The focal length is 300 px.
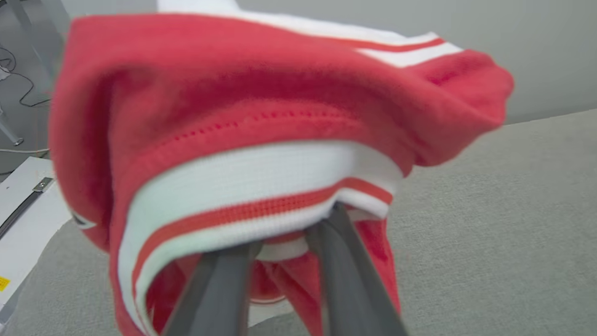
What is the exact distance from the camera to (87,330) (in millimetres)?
251

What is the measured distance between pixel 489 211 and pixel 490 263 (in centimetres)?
5.8

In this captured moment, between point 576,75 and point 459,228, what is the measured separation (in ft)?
1.67

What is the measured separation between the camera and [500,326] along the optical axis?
24.3 centimetres

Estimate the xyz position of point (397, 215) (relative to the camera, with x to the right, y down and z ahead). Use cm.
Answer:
(9.8, 4.6, 31.2)

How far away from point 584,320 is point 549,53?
0.47 metres

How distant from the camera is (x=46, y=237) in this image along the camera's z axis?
509 mm

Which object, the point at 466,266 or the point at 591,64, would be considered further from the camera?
the point at 591,64

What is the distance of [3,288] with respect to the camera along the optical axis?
0.45 meters

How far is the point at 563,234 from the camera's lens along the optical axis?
0.29 meters

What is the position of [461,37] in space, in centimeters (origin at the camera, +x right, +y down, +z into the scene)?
(25.4, -20.5, 47.5)

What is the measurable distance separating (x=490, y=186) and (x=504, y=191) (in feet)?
0.04

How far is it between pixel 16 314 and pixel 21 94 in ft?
4.15

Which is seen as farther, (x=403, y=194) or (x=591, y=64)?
(x=591, y=64)

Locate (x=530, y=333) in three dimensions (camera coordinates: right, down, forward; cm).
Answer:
(17.3, 12.3, 23.9)

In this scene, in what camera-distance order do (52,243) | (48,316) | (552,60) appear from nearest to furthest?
(48,316)
(52,243)
(552,60)

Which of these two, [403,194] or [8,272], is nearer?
[403,194]

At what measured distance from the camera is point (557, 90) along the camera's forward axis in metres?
0.59

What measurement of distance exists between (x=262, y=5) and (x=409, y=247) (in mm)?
347

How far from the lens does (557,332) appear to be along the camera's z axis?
9.38 inches

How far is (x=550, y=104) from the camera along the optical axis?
620mm

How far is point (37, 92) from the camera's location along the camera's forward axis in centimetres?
109.8

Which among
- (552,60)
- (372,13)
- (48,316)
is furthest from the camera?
(552,60)
